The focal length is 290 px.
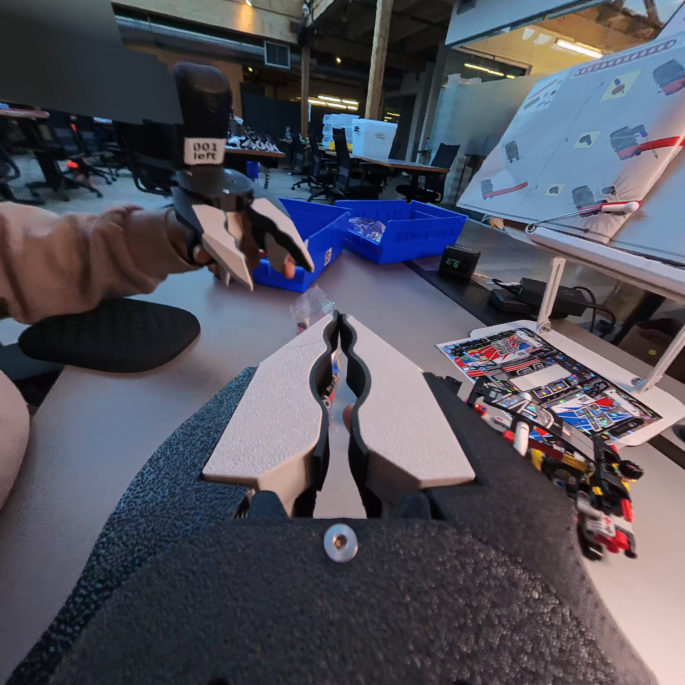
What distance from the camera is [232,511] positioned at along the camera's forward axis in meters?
0.058

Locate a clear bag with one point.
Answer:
(365, 226)

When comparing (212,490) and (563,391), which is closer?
(212,490)

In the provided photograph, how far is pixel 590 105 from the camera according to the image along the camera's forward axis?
0.334m

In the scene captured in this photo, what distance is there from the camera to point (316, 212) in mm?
690

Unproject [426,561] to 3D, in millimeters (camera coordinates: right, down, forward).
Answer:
(14, 36, 47)

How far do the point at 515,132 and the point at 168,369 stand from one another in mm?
574

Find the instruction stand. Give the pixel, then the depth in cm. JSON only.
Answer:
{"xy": [593, 237], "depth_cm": 30.5}

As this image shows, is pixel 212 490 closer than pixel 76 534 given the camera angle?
Yes

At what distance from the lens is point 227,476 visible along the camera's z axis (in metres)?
0.064

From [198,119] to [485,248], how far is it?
385.0 centimetres

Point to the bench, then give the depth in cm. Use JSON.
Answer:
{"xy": [111, 426], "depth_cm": 26.2}

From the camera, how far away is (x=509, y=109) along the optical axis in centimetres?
416.3

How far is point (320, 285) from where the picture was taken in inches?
21.76

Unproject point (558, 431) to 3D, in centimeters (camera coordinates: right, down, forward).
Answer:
(16.4, 6.8, 21.7)

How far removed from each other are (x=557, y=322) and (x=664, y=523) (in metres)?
0.362

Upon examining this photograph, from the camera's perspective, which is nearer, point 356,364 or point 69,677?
point 69,677

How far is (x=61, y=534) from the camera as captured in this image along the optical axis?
0.192 metres

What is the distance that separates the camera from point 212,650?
0.039m

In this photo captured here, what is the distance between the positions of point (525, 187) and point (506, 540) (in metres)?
0.463
